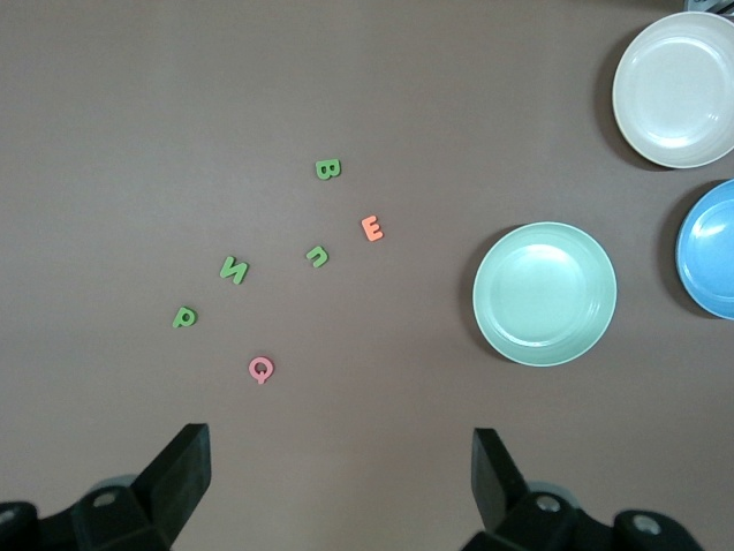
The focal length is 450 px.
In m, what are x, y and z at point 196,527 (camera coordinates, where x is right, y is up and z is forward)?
(-0.252, -0.373, 0.653)

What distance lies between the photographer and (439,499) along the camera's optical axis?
2.142 feet

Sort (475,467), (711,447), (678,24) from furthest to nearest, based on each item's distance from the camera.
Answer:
(711,447), (678,24), (475,467)

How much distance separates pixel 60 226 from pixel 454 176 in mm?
548

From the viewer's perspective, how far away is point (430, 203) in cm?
61.8

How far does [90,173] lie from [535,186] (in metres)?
0.61

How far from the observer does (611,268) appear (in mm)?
601

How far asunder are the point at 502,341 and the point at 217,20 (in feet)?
1.91

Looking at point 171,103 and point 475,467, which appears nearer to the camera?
point 475,467

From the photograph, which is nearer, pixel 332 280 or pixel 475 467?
pixel 475 467

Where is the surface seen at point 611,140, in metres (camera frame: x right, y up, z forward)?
(0.338, 0.187, 0.613)

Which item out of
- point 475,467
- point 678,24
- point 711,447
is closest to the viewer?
point 475,467

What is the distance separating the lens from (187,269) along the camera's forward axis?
0.62 m

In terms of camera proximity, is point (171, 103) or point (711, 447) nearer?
point (171, 103)

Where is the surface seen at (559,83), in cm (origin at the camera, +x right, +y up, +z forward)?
(26.3, 26.2, 60.6)

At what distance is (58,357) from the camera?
63.0 centimetres

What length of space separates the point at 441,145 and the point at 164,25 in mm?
404

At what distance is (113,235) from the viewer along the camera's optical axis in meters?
0.62

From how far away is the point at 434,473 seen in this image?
2.130 ft

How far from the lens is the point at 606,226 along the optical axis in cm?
62.2

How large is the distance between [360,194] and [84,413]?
503 mm

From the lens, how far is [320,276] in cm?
62.5

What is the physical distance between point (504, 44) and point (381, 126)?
19.8cm
